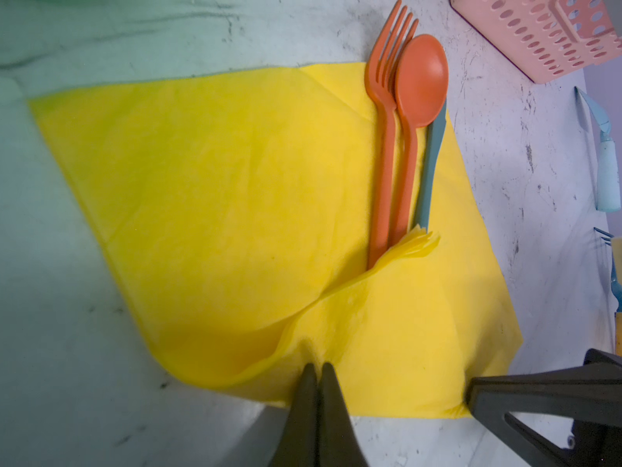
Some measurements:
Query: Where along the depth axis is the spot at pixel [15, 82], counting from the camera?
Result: Maybe 66 millimeters.
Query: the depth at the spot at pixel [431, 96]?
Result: Close to 141 millimeters.
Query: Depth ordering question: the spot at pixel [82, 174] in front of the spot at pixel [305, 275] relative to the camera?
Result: Yes
